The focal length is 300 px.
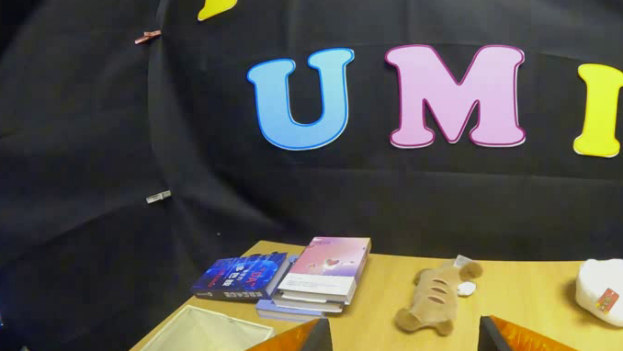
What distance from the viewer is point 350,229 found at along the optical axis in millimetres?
897

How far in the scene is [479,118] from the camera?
0.650 m

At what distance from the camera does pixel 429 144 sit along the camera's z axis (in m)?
0.724

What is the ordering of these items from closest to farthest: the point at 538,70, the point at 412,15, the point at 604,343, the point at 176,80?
the point at 604,343, the point at 538,70, the point at 412,15, the point at 176,80

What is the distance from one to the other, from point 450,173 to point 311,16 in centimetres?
64.4

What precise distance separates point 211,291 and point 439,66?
0.853 meters

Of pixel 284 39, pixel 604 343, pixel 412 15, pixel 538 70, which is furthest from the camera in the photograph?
pixel 284 39

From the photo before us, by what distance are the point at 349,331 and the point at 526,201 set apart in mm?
589

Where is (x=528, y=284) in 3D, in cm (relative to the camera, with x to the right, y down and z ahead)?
(46.8, 27.8, 49.7)

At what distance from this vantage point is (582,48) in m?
0.470

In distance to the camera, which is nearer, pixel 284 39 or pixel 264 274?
pixel 264 274

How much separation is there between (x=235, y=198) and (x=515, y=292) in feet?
3.128

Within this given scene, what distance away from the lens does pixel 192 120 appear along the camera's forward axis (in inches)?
41.77

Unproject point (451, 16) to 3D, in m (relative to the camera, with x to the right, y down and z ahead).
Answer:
(0.308, -0.480, 0.606)

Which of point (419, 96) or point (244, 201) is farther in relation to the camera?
point (244, 201)

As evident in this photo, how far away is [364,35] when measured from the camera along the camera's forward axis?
716 millimetres

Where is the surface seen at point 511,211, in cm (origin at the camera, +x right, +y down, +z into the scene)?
(52.6, 10.5, 66.8)

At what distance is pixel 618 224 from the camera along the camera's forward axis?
51.9 centimetres

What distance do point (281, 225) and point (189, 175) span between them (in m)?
0.439

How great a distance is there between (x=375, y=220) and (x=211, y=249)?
0.701m

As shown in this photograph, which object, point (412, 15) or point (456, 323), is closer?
point (456, 323)

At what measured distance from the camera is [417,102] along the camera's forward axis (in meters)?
0.706

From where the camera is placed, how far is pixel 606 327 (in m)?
0.277
